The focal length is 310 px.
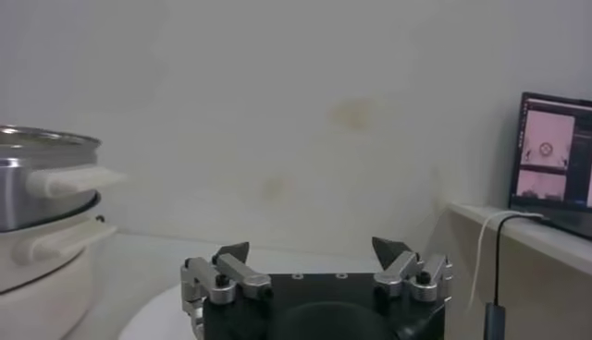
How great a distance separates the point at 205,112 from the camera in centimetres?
63.9

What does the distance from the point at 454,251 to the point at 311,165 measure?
1.280 feet

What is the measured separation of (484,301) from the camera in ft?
1.691

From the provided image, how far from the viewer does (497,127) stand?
0.679 metres

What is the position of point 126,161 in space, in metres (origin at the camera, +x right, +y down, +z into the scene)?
(-0.363, -0.031, 0.640)

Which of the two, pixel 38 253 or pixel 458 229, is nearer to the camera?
pixel 38 253

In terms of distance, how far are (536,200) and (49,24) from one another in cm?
107.2

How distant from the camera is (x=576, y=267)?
0.380 meters

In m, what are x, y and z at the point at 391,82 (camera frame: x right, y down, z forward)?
(0.200, -0.200, 0.652)

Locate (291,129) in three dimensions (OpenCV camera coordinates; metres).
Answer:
(-0.014, -0.098, 0.651)

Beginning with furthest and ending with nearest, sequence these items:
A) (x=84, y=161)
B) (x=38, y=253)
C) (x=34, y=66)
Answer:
(x=34, y=66) > (x=84, y=161) > (x=38, y=253)

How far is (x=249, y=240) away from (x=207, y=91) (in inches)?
13.00

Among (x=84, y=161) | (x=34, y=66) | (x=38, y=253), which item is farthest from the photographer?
(x=34, y=66)

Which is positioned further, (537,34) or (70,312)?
(537,34)

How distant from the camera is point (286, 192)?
2.185 feet

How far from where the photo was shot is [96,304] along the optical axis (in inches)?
16.08

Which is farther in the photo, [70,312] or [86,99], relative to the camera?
[86,99]

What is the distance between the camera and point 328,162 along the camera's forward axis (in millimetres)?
664

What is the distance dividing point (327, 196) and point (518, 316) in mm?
481

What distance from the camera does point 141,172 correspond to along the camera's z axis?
0.644 meters

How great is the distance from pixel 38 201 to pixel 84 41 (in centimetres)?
48.9

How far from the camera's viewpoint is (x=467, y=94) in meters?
0.665

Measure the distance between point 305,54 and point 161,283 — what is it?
0.507 m
